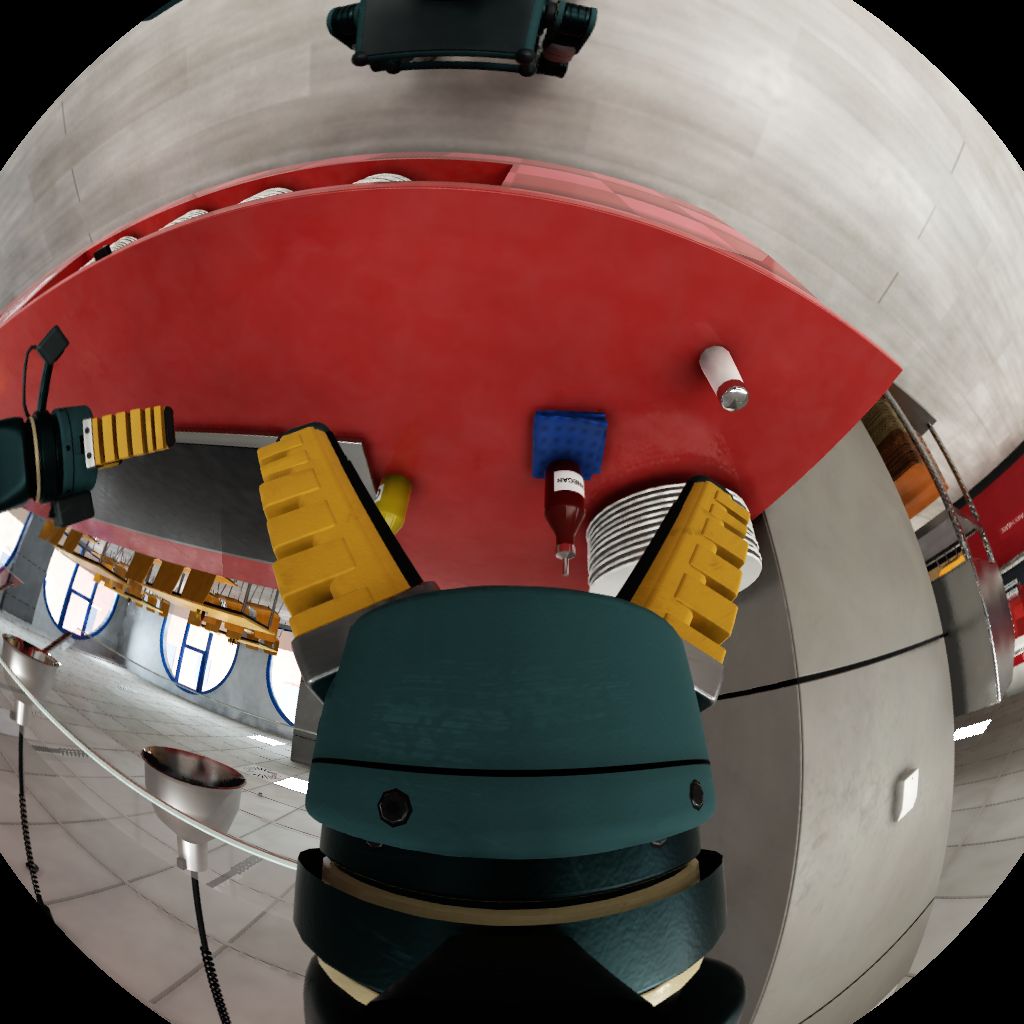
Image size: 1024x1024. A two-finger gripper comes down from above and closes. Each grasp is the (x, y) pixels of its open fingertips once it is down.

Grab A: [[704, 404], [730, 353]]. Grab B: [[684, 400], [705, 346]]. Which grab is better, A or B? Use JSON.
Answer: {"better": "A", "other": "misses"}

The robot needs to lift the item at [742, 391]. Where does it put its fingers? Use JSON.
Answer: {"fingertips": [[704, 391], [748, 369]]}

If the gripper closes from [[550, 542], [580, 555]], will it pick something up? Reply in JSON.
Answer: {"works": true}

